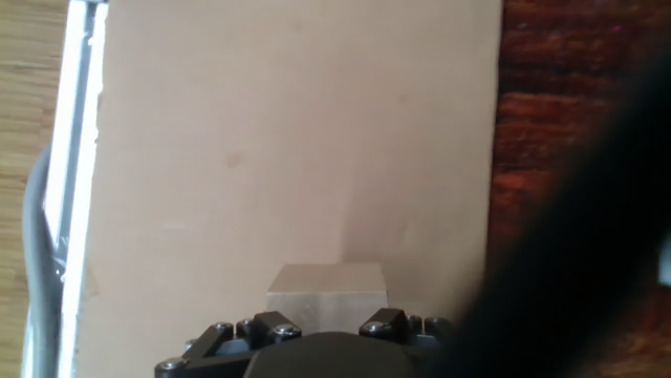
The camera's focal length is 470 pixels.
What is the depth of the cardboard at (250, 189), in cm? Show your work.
Actual size: about 29.1 cm
Edges: (92, 189), (488, 189)
Size in pixels = 488 - 92 = 396 px
Distance from the camera = focal length * actual size / size in pixels = 470 * 29.1 / 396 = 34.5 cm
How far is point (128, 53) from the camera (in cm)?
35.7
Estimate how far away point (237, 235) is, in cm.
34.6
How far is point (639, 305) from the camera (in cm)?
32.8
